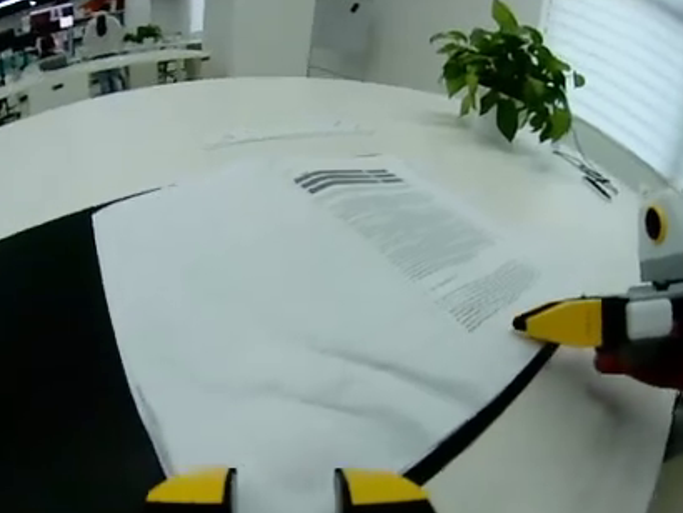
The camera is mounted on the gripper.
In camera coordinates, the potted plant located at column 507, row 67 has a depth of 690 millimeters.
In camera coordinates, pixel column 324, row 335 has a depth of 191 millimeters.
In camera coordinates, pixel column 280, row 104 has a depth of 662 millimeters.
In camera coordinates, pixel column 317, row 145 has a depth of 470 millimeters.
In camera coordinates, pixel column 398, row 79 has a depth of 2754 millimeters.
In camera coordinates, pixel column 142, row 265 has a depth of 214 millimeters.
